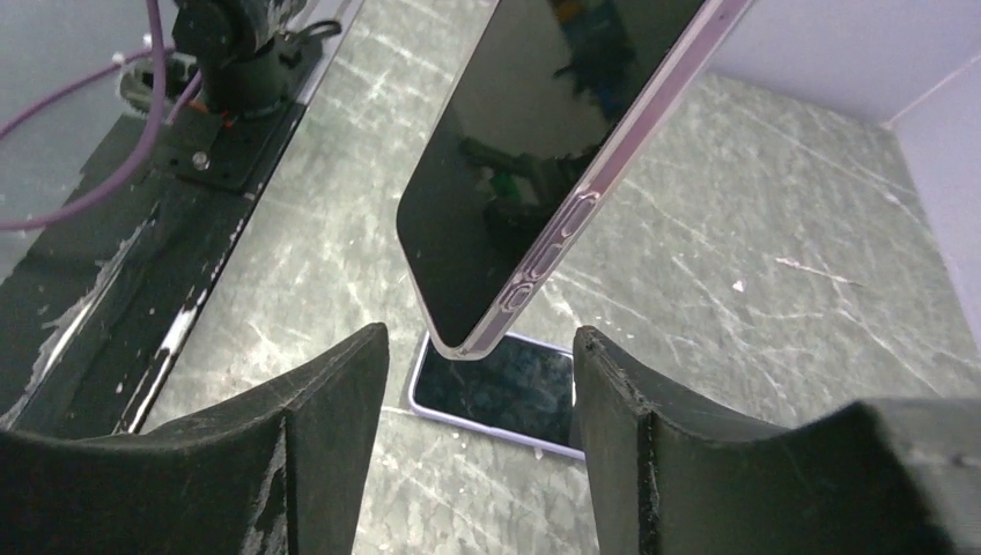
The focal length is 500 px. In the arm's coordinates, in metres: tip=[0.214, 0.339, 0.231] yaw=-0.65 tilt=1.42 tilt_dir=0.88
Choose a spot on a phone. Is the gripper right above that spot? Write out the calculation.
Phone: at (502, 396)
Going straight down, the gripper lands at: (414, 471)
Gap right in the picture: about 0.057 m
Gap up in the picture: about 0.052 m
Picture right, in the arm's axes = (cos(yaw), sin(yaw)) = (cos(-0.65), sin(-0.65)) = (0.796, -0.605)
Picture up, in the arm's axes = (-sin(yaw), cos(yaw)) = (0.605, 0.796)
Move = gap right * picture right + gap up * picture up = 0.057 * (0.796, -0.605) + 0.052 * (0.605, 0.796) = (0.077, 0.007) m
New position = tip + move = (0.214, 0.339) + (0.077, 0.007) = (0.291, 0.346) m
Distance to move = sqrt(0.077^2 + 0.007^2) = 0.077 m
Lined up (within 0.02 m)? 0.077 >= 0.02, so no
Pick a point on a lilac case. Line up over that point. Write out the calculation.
Lilac case: at (427, 413)
Going straight down, the gripper lands at: (414, 471)
Gap right in the picture: about 0.005 m
Gap up in the picture: about 0.036 m
Picture right, in the arm's axes = (cos(yaw), sin(yaw)) = (cos(-0.65), sin(-0.65)) = (0.796, -0.605)
Picture up, in the arm's axes = (-sin(yaw), cos(yaw)) = (0.605, 0.796)
Move = gap right * picture right + gap up * picture up = 0.005 * (0.796, -0.605) + 0.036 * (0.605, 0.796) = (0.026, 0.026) m
New position = tip + move = (0.214, 0.339) + (0.026, 0.026) = (0.240, 0.365) m
Distance to move = sqrt(0.026^2 + 0.026^2) = 0.037 m
Lined up already (within 0.02 m)? 0.037 >= 0.02, so no
